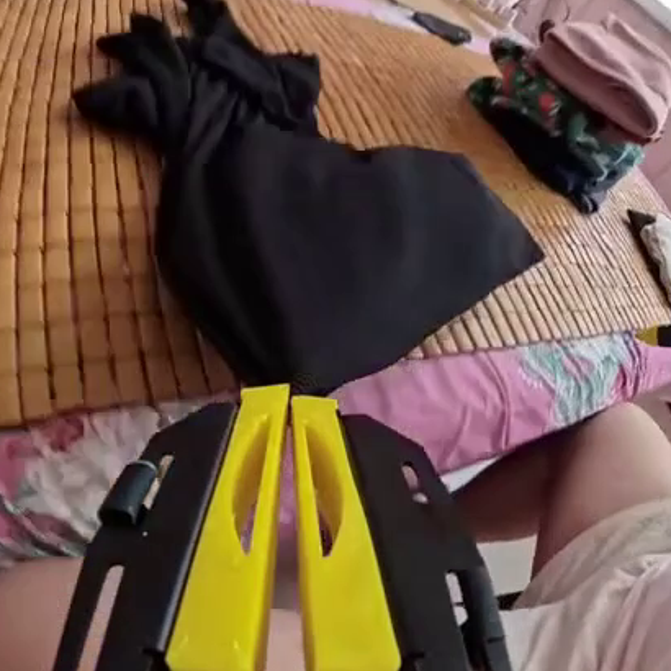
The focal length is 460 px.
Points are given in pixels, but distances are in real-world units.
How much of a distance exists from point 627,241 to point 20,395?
3.931ft

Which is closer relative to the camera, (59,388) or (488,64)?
(59,388)

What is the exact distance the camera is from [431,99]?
91.6 centimetres

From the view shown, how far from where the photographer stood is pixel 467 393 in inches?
21.29

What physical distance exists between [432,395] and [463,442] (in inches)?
2.94

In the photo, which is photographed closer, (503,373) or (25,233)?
(25,233)

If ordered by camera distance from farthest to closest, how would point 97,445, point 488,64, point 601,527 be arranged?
point 488,64
point 601,527
point 97,445

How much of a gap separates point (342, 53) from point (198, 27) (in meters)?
0.30

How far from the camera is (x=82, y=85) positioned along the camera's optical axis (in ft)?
1.81

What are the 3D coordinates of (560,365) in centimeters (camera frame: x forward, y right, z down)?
(64.4, 33.5, 3.9)

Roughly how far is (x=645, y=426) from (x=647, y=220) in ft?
2.15

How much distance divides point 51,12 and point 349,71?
581 millimetres

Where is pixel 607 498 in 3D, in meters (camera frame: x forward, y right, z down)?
(0.530, 0.367, 0.205)

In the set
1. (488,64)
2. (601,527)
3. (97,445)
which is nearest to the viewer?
(97,445)

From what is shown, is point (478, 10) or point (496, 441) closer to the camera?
point (496, 441)

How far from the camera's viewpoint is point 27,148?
46.2 centimetres

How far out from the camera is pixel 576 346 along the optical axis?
0.68 m

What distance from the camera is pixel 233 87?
63.9 centimetres

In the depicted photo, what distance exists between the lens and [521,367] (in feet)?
1.97

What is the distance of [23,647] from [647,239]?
1.33 meters

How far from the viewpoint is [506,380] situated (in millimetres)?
580

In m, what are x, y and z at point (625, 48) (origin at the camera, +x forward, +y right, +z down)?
(0.847, 0.680, -0.681)

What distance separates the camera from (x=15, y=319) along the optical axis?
0.36 metres
